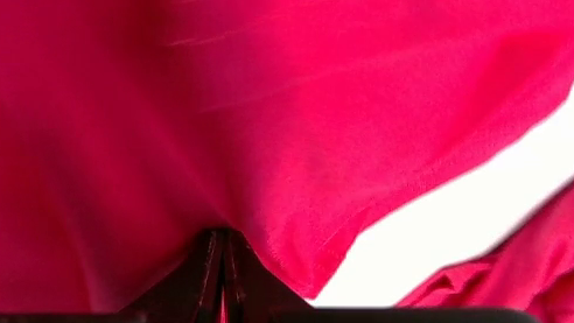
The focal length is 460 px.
> Estimate the left/right move needed to align the gripper with the red cloth at (202, 70). Use inches. Return JSON. Use signs: + is left.
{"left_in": 0.2}
> Estimate the distance between the camera and the red cloth at (202, 70). Use inches. Return JSON.
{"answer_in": 5.3}
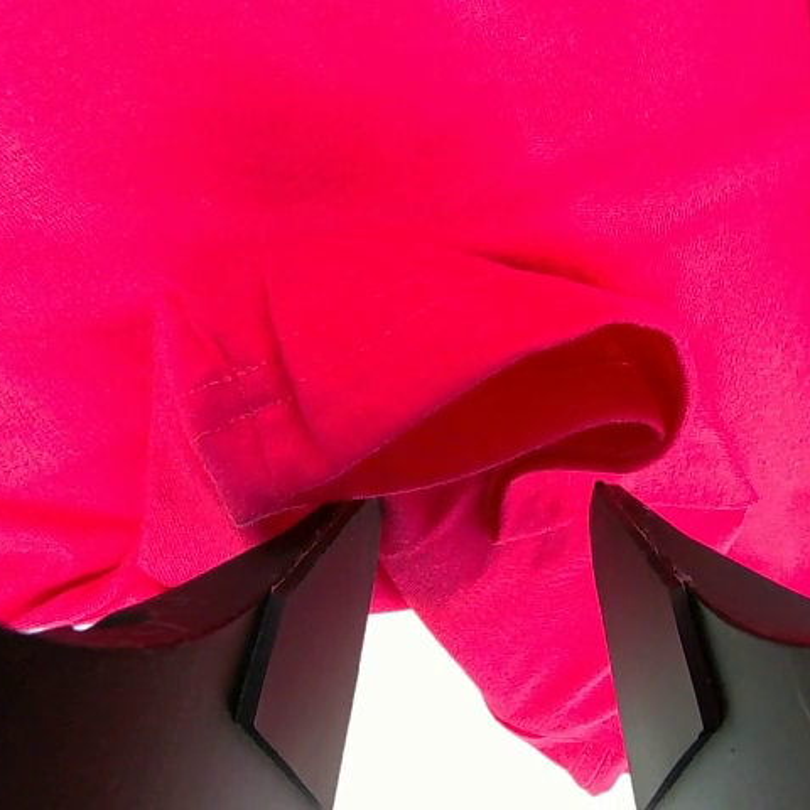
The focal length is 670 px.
> Estimate the left/right move needed to align the gripper with the red cloth at (505, 397). Use inches. Return JSON. Positive means left.
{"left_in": -0.2}
> Estimate the distance between the camera and the red cloth at (505, 397). Use inches. Return JSON.
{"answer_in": 5.0}
